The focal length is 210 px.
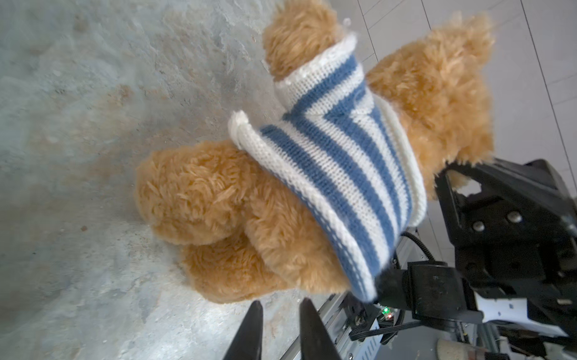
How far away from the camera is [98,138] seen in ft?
0.60

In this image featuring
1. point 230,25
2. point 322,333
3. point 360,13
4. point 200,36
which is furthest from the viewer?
point 360,13

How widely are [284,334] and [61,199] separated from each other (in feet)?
0.86

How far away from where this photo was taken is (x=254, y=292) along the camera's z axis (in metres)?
0.13

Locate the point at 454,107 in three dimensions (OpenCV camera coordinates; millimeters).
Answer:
(104, -42, 138)

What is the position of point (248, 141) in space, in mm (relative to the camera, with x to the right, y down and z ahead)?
(-19, -16, 97)

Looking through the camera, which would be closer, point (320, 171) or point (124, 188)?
point (320, 171)

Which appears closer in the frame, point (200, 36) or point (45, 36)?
point (45, 36)

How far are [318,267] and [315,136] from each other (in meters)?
0.06

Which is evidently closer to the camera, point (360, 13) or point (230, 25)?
point (230, 25)

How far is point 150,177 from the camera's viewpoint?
11.5 centimetres

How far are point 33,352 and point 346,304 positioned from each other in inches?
13.84

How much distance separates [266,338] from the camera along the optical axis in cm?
24.2

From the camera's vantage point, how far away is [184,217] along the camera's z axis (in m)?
0.11

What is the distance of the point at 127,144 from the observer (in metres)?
0.20

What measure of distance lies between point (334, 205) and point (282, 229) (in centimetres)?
2.7

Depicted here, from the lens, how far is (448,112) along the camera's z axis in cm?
13.8

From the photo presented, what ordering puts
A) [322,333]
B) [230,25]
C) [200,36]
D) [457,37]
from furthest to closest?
[230,25] → [200,36] → [457,37] → [322,333]

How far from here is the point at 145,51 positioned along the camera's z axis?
22.8 centimetres

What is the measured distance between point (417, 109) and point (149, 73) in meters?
0.26

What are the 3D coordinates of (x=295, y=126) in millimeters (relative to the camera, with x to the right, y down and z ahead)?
(3, -25, 107)

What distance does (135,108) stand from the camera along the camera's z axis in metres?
0.21

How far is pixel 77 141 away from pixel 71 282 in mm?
106
